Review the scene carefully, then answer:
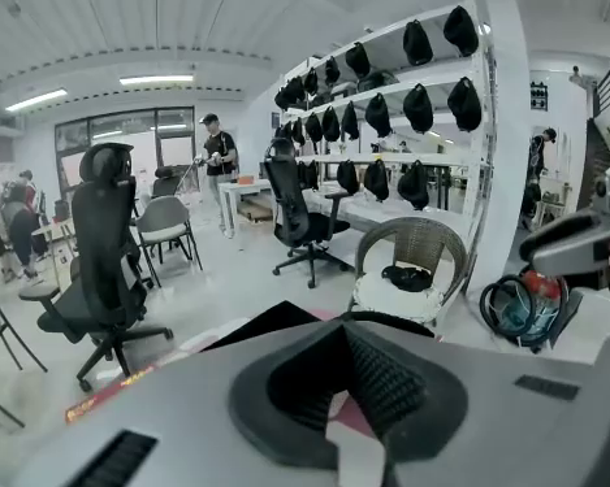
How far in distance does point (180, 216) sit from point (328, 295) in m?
1.449

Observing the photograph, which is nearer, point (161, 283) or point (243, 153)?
point (161, 283)

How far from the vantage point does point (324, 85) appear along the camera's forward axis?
147.6 centimetres

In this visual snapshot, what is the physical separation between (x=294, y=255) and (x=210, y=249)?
1.121 metres

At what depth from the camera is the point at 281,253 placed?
2.220 meters

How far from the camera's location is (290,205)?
1.521 metres

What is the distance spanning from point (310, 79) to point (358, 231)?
1.658 meters

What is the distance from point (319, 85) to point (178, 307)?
225.6 centimetres

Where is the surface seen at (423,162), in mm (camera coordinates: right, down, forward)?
(625, -430, 872)

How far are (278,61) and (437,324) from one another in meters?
4.326

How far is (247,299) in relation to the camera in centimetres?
152.3

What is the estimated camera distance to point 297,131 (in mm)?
1675

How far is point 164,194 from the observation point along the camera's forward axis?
2474 mm

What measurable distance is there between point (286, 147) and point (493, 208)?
148.2 centimetres

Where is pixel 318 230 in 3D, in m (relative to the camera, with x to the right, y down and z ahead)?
(0.099, -0.100, 1.511)

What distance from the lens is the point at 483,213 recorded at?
1.009 meters

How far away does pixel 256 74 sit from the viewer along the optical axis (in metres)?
3.022

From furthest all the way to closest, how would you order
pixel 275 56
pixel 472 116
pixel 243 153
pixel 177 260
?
pixel 243 153, pixel 275 56, pixel 177 260, pixel 472 116

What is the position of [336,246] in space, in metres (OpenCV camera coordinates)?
(0.308, 0.028, 1.927)

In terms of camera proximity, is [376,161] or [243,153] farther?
[243,153]

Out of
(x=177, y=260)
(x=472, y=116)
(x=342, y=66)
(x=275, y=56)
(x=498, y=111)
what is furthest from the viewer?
(x=275, y=56)

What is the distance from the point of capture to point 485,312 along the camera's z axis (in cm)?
91.3
